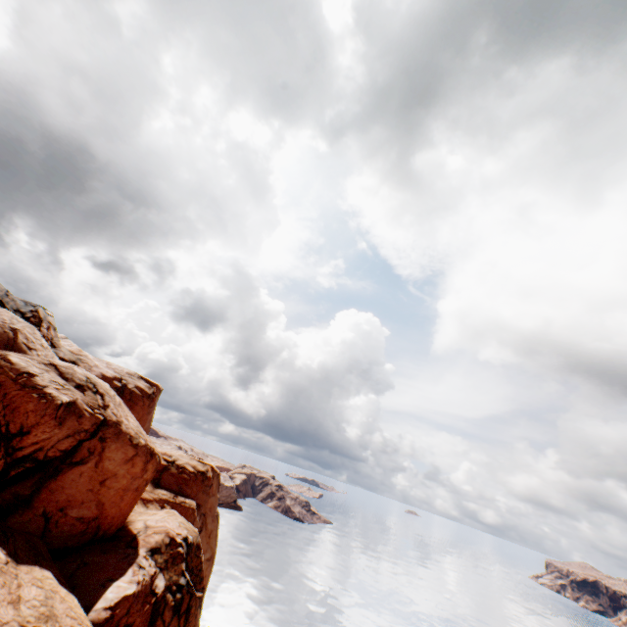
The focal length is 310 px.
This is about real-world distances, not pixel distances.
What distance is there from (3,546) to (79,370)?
14.4 meters

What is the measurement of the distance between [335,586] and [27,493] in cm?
7673

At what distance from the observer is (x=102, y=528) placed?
26766mm

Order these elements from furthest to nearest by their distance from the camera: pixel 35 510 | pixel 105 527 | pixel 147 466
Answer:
pixel 147 466, pixel 105 527, pixel 35 510

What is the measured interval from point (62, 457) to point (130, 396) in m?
11.4

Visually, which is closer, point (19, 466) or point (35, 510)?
point (19, 466)

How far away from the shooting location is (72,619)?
17375 millimetres

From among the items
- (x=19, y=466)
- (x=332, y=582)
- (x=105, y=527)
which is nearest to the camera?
(x=19, y=466)

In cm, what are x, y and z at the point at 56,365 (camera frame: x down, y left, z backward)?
(451, 2214, -2698)

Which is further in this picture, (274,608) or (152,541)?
(274,608)

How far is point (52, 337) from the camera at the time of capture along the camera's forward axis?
1190 inches

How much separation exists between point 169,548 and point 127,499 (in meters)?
5.78

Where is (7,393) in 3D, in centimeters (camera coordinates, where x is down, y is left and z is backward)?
(561, 2150, -2202)

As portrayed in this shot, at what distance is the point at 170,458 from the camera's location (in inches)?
1858

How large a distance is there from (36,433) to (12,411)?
216 cm

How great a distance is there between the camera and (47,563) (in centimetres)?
1920

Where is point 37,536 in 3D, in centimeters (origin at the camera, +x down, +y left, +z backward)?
(1472, 1821, -2070)

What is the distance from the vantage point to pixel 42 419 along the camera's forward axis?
2255 centimetres

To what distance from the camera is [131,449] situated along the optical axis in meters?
29.3

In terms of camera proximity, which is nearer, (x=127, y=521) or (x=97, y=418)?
(x=97, y=418)

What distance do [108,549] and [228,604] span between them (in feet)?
128

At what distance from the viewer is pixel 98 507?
26.5 m

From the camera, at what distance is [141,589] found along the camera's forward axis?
2295 centimetres
